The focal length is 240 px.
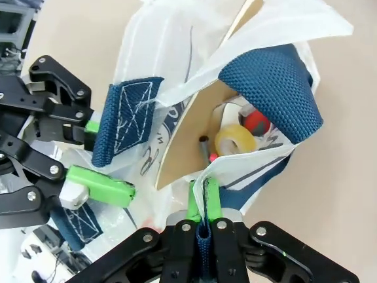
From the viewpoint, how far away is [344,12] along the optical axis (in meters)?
0.263

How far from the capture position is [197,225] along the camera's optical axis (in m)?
0.108

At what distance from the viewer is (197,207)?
0.120 metres

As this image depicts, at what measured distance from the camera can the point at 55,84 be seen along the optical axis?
0.530 ft

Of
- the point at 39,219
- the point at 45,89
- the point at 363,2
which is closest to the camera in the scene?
the point at 39,219

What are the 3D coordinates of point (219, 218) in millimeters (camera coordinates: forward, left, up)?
(109, -15, -36)

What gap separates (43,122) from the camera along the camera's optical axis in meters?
0.140

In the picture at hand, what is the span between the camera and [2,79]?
13.7 cm

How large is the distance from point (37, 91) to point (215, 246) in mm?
174

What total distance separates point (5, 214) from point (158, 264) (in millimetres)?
84

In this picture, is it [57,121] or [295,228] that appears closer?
[57,121]

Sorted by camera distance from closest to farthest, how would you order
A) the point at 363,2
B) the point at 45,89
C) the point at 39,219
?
the point at 39,219 < the point at 45,89 < the point at 363,2

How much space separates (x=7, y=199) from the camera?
0.325ft

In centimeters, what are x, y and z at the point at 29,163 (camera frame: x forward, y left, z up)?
(11.3, 8.9, -1.2)

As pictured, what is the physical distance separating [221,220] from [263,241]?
0.023 m

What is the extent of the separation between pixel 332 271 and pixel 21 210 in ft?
0.470

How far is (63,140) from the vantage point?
15.4 centimetres

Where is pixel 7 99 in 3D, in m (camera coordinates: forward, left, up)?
(0.127, 0.123, 0.030)

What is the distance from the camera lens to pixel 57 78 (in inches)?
6.15

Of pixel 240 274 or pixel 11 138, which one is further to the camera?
pixel 11 138

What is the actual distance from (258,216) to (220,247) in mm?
299

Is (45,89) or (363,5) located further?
(363,5)

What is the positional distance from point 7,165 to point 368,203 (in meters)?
0.420
